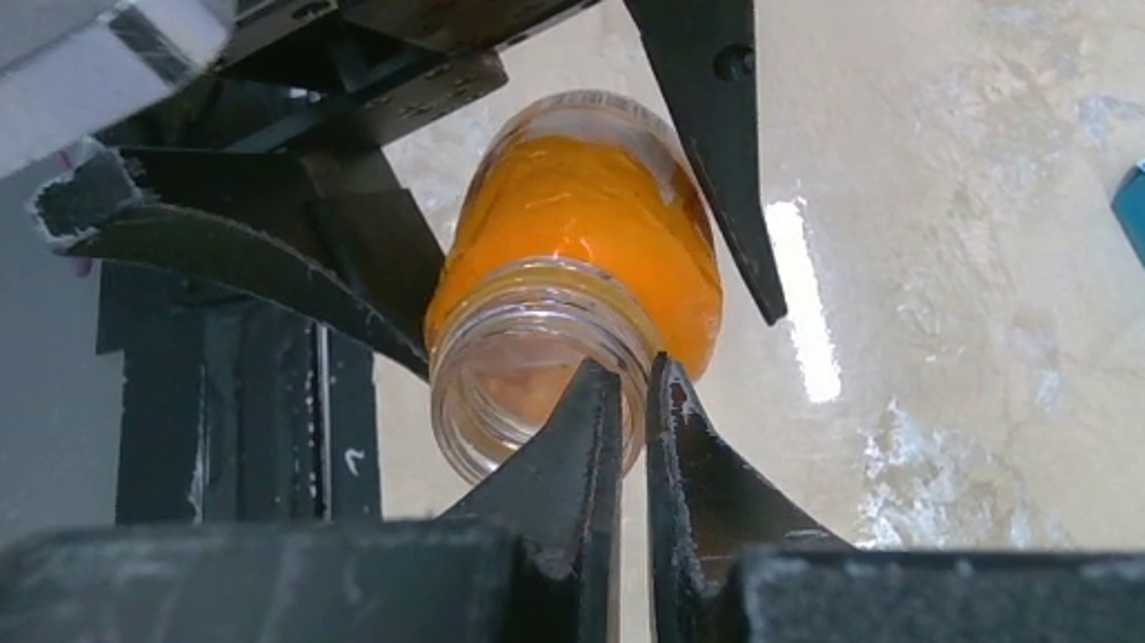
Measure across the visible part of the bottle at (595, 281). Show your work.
Physical size: about 5.5 cm
Edges: (436, 293), (717, 272)
Apparent size = sqrt((717 - 436)^2 + (293 - 272)^2) = 282 px
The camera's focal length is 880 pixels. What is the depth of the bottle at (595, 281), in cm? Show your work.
Depth = focal length * physical size / apparent size = 880 * 5.5 / 282 = 17.2 cm
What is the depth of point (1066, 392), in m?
0.43
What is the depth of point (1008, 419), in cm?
42.9
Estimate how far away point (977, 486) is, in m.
0.42
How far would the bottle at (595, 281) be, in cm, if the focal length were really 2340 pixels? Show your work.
Depth = focal length * physical size / apparent size = 2340 * 5.5 / 282 = 45.6 cm
